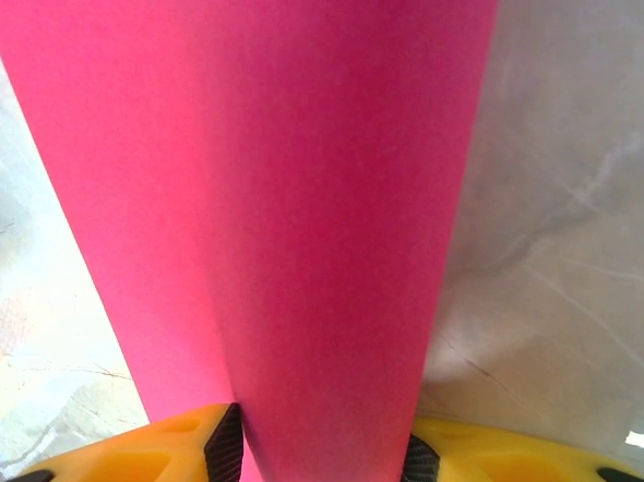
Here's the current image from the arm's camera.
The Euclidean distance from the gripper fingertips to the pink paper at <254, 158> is 6.3 centimetres.
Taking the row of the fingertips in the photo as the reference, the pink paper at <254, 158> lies above it.
